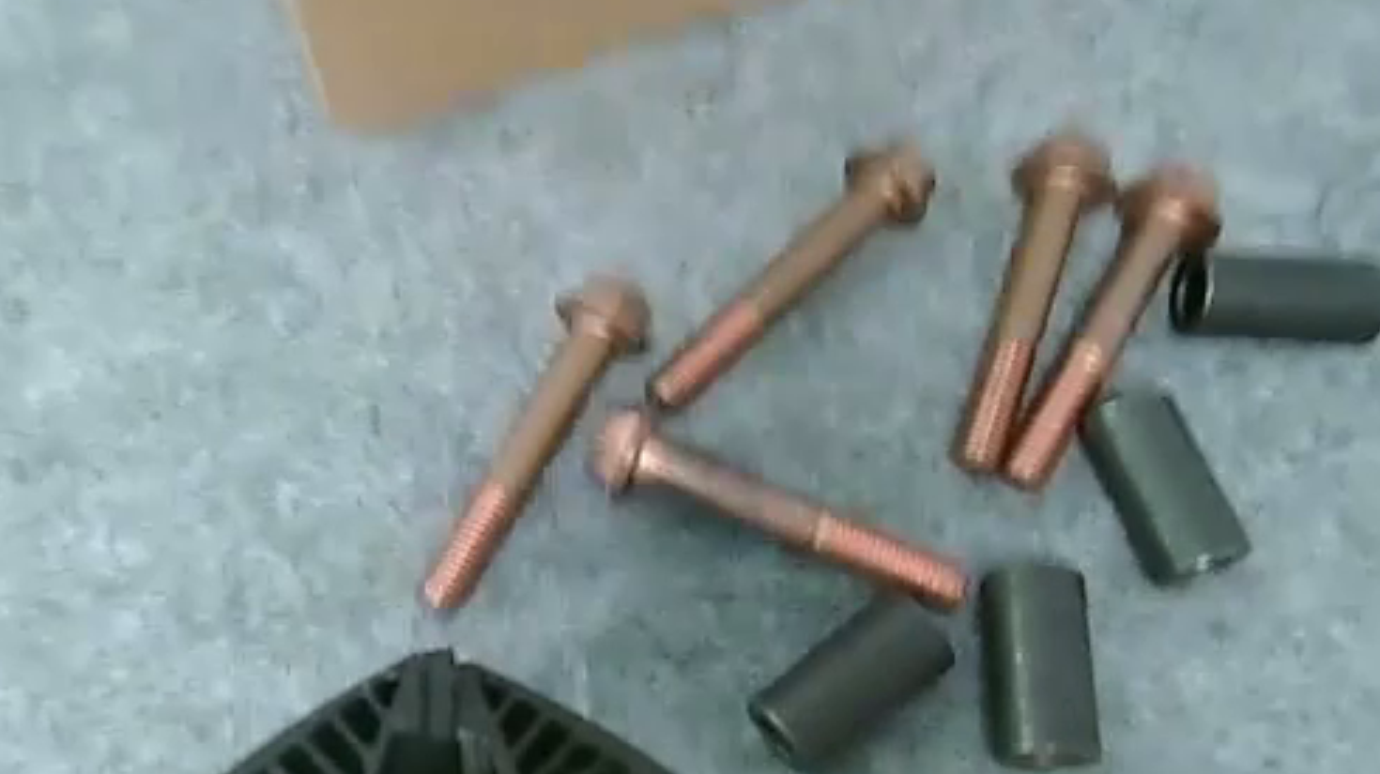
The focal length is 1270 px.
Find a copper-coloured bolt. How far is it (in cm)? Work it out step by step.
Pixel: (604, 316)
Opposite edges: (446, 544), (628, 283)
Apparent size = √((628 - 446)² + (544 - 283)²) = 318 px
Actual size ≈ 6.3 cm
Depth = focal length × actual size / apparent size = 1270 × 6.3 / 318 = 25.2 cm
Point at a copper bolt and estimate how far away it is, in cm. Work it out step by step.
Pixel: (885, 178)
Opposite edges: (668, 360), (921, 159)
Apparent size = √((921 - 668)² + (360 - 159)²) = 323 px
Actual size ≈ 6.6 cm
Depth = focal length × actual size / apparent size = 1270 × 6.6 / 323 = 26.0 cm
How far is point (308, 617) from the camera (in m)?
0.248
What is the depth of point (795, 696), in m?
0.222
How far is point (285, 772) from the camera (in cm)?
11.1
